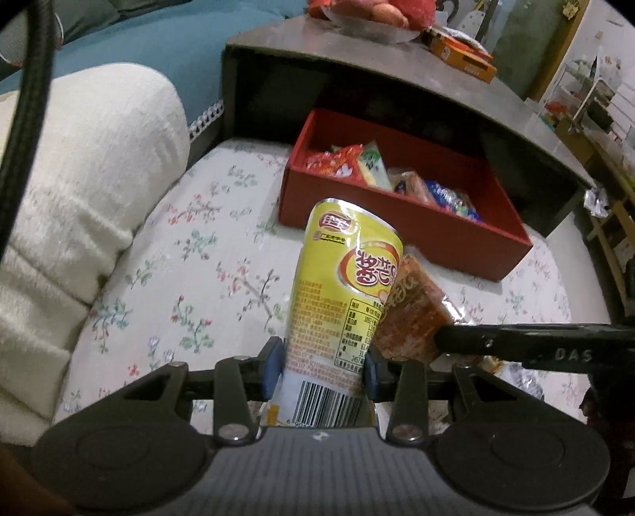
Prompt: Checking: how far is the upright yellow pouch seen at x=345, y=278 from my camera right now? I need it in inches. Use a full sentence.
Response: The distance between the lens and the upright yellow pouch seen at x=345, y=278 is 5.2 inches.

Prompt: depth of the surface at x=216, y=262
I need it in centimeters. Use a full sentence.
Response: The estimated depth of the surface at x=216, y=262 from the camera is 26.1 centimeters.

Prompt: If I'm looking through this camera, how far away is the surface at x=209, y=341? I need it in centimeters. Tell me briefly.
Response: The depth of the surface at x=209, y=341 is 22.0 centimeters.

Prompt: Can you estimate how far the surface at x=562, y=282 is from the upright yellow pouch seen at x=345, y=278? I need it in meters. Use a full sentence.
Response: The Euclidean distance from the upright yellow pouch seen at x=345, y=278 to the surface at x=562, y=282 measures 0.465 meters.

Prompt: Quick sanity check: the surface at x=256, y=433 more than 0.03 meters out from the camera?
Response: yes

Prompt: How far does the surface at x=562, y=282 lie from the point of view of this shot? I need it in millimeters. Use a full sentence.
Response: From the viewpoint of this photo, the surface at x=562, y=282 is 374 millimeters away.

